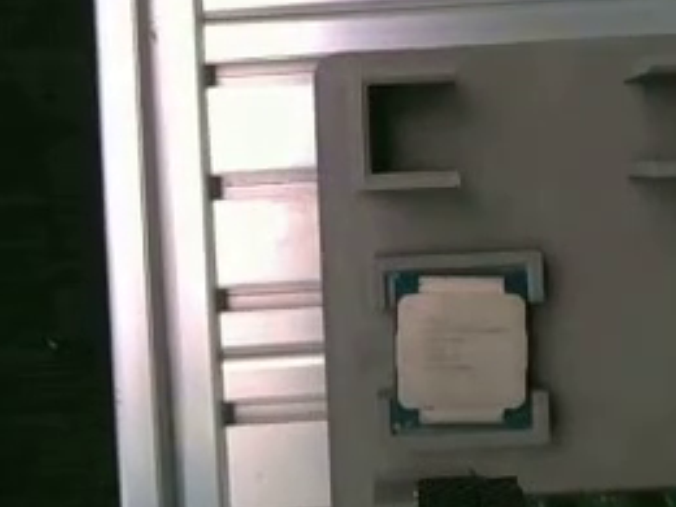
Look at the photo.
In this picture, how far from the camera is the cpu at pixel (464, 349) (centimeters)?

34.9 cm

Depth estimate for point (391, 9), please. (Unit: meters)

0.362 m

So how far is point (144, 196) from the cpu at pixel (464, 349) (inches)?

4.9 in

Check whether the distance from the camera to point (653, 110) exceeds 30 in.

No

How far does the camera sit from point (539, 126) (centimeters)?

35.6 cm

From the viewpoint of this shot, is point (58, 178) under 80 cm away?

No

